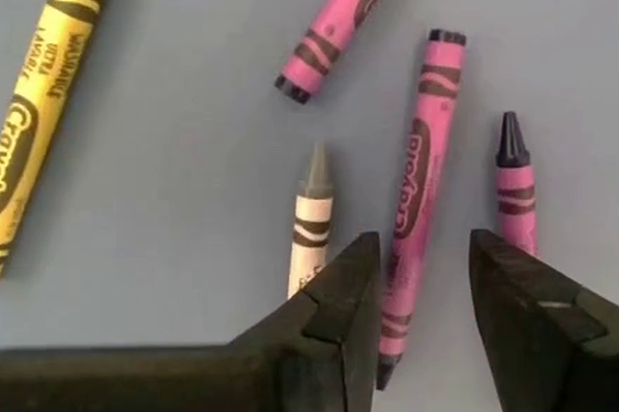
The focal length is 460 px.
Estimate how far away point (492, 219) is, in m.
0.12
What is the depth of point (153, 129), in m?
0.10
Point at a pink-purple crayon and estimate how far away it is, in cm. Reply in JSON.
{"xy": [516, 189], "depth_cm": 10.7}
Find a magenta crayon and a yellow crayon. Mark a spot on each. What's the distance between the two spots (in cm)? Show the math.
Magenta crayon: pixel (442, 70), depth ≈ 10.1 cm
Yellow crayon: pixel (71, 9), depth ≈ 9.0 cm
Difference across the image ≈ 7.6 cm
Depth difference = 10.1 - 9.0 = 1.1 cm
Distance = √(difference across the image² + depth difference²) = √(7.6² + 1.1²) = 7.7 cm
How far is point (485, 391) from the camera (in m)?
0.13
